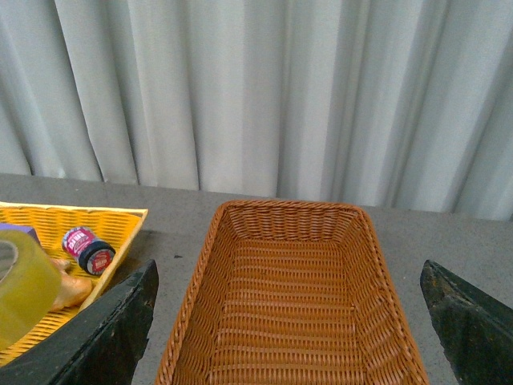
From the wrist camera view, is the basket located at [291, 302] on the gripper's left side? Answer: No
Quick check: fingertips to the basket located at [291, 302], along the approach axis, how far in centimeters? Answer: 21.9 cm
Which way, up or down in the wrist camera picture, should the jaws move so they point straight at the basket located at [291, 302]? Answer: Down
